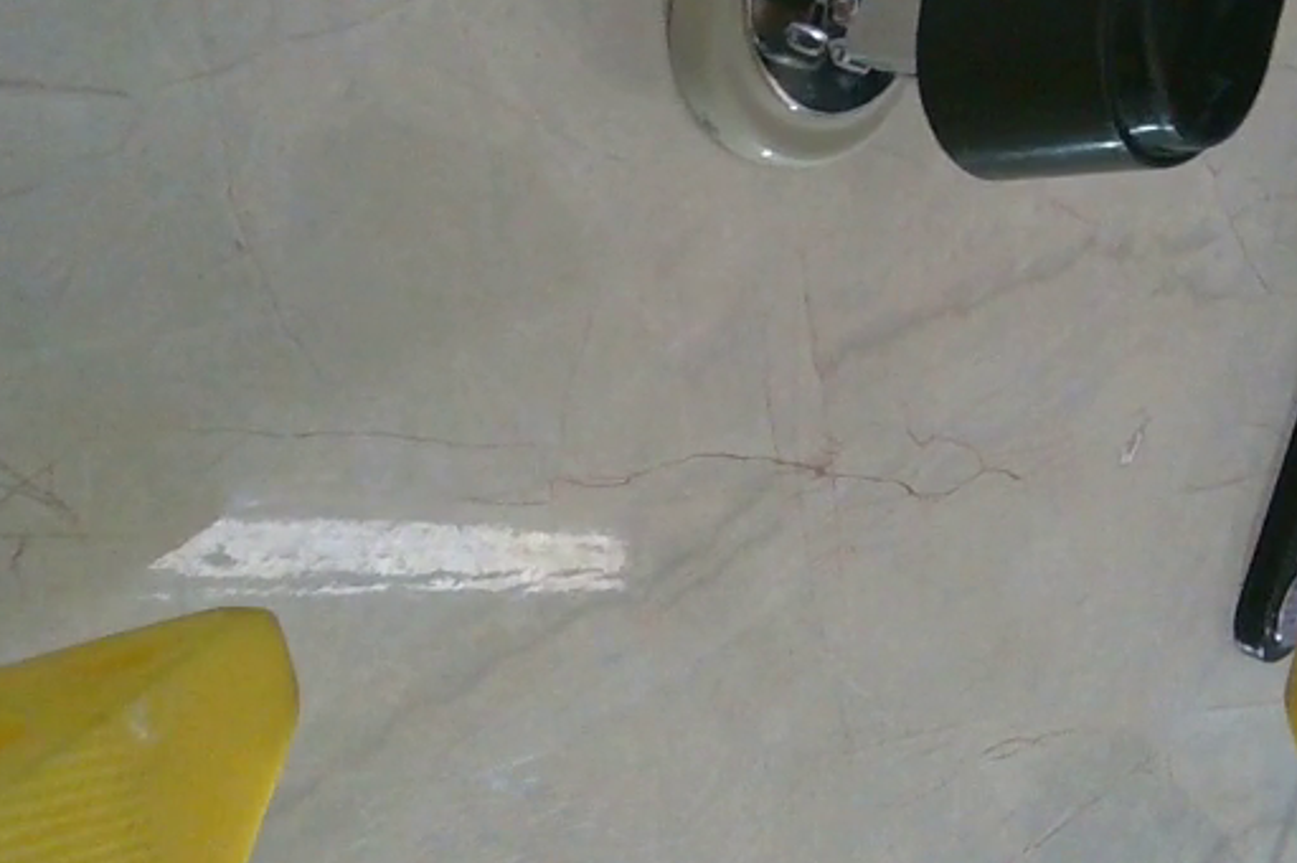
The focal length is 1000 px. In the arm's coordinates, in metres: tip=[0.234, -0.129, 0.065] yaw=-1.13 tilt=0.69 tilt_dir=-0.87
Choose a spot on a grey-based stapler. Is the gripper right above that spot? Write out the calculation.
Grey-based stapler: at (722, 54)
Spot straight below the gripper: (552, 471)
Error right in the picture ≈ 0.023 m
Error up in the picture ≈ 0.052 m
Picture right, in the arm's axes = (cos(yaw), sin(yaw)) = (cos(-1.13), sin(-1.13)) = (0.427, -0.904)
Picture up, in the arm's axes = (-sin(yaw), cos(yaw)) = (0.904, 0.427)
Move = error right × picture right + error up × picture up = 0.023 × (0.427, -0.904) + 0.052 × (0.904, 0.427) = (0.057, 0.001) m
Target = tip + move = (0.234, -0.129) + (0.057, 0.001) = (0.291, -0.128) m
Length of the move = √(0.057² + 0.001²) = 0.057 m
Lined up (within 0.02 m)? 0.057 ≥ 0.02, so no
